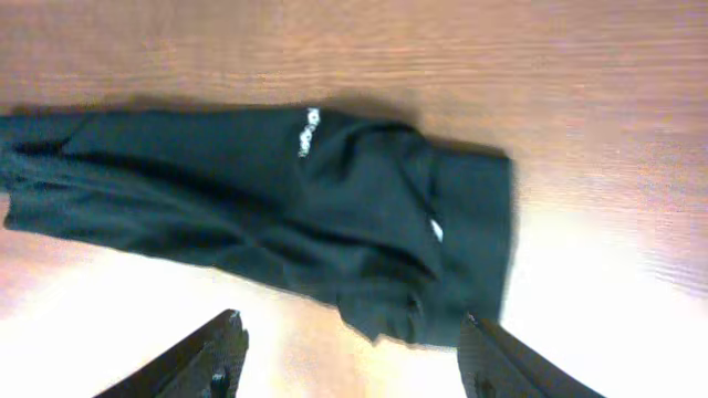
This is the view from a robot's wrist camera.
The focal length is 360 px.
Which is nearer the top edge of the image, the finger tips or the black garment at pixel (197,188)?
The black garment at pixel (197,188).
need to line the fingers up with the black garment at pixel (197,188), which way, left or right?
Left!
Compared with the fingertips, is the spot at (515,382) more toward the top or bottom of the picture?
Bottom.
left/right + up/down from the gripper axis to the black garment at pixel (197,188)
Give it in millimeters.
Left: 160 millimeters, then down: 73 millimeters.
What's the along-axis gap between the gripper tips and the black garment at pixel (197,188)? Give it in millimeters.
Approx. 267 millimeters.
